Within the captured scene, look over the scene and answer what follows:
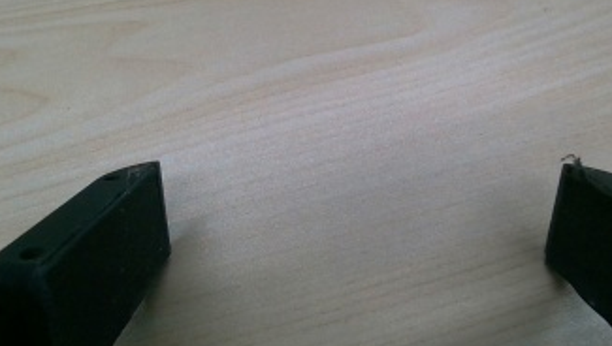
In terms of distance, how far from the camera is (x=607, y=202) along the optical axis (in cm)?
6.8

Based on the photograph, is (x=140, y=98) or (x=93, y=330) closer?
(x=93, y=330)

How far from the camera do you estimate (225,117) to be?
0.118 meters

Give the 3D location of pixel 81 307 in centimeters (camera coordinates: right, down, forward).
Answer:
(-3.4, 2.1, 6.5)

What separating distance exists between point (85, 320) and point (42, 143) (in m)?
0.072

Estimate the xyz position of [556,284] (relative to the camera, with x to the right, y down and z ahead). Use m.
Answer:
(0.060, 0.027, 0.095)

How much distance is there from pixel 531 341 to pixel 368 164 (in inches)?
2.21

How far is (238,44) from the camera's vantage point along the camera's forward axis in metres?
0.129

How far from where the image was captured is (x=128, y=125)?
119mm

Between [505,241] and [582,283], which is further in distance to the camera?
[505,241]

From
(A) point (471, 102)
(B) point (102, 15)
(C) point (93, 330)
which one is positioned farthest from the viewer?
(B) point (102, 15)

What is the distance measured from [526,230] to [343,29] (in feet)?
0.264

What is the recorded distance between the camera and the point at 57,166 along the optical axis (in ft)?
0.374

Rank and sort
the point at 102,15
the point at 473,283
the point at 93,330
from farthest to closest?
1. the point at 102,15
2. the point at 473,283
3. the point at 93,330

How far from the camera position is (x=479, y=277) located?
0.096 metres

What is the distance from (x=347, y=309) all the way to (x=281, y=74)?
0.070m

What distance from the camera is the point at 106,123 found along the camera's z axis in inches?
4.69

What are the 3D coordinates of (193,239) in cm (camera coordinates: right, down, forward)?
(-2.8, 1.7, 10.4)

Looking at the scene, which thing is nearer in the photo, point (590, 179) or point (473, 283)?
point (590, 179)

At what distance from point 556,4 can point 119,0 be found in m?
0.148

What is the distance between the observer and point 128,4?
0.139m

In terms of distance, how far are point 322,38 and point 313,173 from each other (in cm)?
4.7

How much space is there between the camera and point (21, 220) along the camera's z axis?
10.8 cm
